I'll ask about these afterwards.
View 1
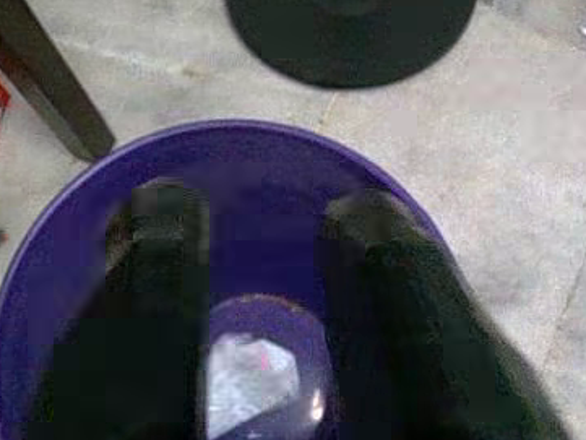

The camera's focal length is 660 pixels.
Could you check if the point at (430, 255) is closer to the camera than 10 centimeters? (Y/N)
Y.
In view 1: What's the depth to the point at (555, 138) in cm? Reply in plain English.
Seen from the camera, the point at (555, 138) lies at a depth of 71.8 centimeters.
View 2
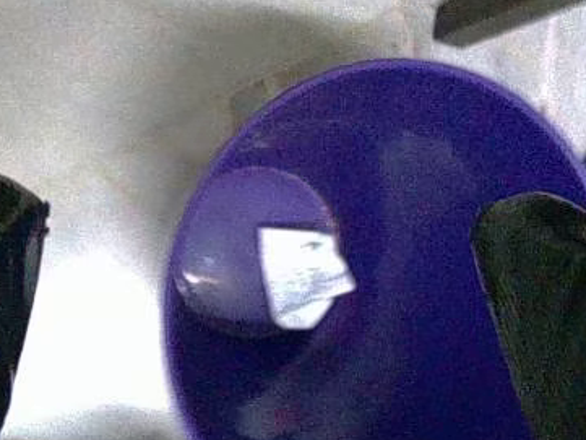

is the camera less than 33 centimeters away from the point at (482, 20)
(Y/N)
N.
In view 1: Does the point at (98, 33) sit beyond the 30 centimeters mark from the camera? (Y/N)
Y.
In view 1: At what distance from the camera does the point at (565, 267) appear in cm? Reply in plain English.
The point at (565, 267) has a depth from the camera of 68.0 centimeters.
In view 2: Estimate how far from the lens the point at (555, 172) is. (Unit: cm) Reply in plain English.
The z-distance from the camera to the point at (555, 172) is 43.0 centimeters.
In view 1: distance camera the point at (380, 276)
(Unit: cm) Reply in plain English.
Along the camera's viewing axis, the point at (380, 276) is 7.5 centimeters out.
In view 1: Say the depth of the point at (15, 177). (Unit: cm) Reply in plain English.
In camera coordinates, the point at (15, 177) has a depth of 72.1 centimeters.
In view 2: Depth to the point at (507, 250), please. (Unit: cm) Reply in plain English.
The depth of the point at (507, 250) is 9.7 centimeters.
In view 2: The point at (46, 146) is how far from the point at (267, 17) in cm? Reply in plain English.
A straight line from the point at (267, 17) to the point at (46, 146) would be 23.5 centimeters long.
